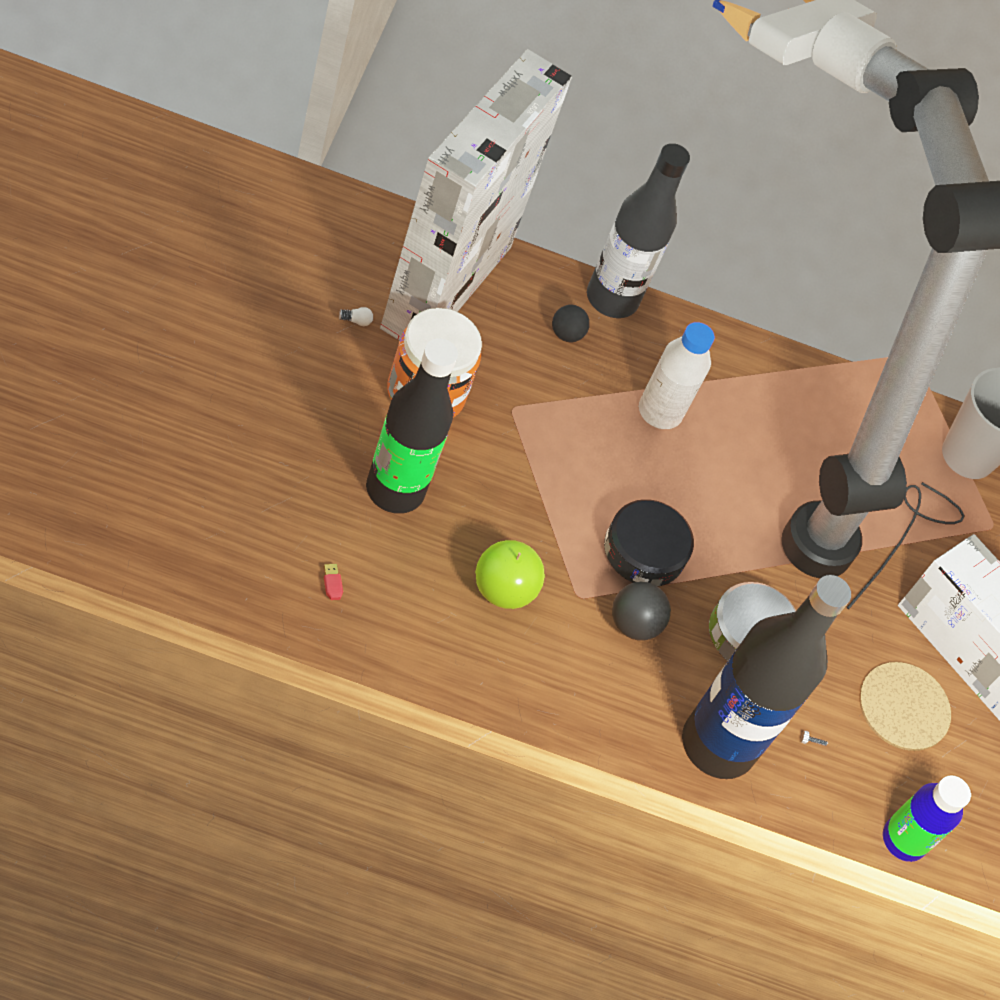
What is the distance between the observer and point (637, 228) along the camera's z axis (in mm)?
1988

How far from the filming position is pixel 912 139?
3728mm

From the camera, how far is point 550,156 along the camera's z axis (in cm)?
349.8

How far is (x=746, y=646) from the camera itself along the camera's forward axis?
170.1 centimetres

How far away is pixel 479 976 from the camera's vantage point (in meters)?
1.811

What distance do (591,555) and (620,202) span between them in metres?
1.651

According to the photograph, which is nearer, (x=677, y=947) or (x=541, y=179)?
(x=677, y=947)

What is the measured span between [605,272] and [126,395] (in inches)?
20.37

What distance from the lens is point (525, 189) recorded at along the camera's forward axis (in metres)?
2.015

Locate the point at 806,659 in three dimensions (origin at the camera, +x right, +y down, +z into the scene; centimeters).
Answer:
(26.2, 13.6, 166.8)

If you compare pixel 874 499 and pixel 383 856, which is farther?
pixel 874 499

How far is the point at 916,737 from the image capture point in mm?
1908

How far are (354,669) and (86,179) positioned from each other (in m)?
0.620

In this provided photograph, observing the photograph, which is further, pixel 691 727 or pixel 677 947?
pixel 691 727

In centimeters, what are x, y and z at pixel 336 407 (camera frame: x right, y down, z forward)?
(-16.4, -9.3, 196.6)

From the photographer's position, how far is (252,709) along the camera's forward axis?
4.913 feet

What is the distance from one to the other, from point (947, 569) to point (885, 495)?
104 mm
